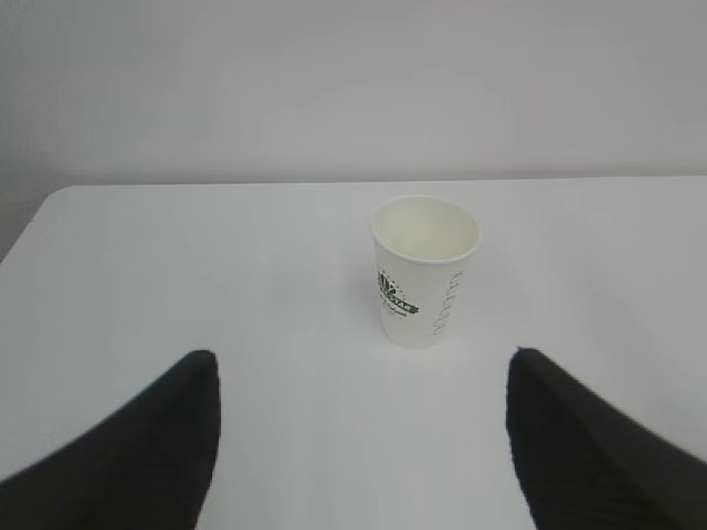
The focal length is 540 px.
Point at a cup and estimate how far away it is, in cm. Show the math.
Pixel: (425, 237)
Opposite edges: (422, 195), (438, 340)
Size in the image = √((438 - 422)² + (340 - 195)²) = 146 px
Physical size ≈ 12.8 cm
Distance from the camera = focal length × physical size / size in the image = 540 × 12.8 / 146 = 47.3 cm
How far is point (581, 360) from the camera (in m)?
0.469
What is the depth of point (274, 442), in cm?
41.0
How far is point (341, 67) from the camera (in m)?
0.606
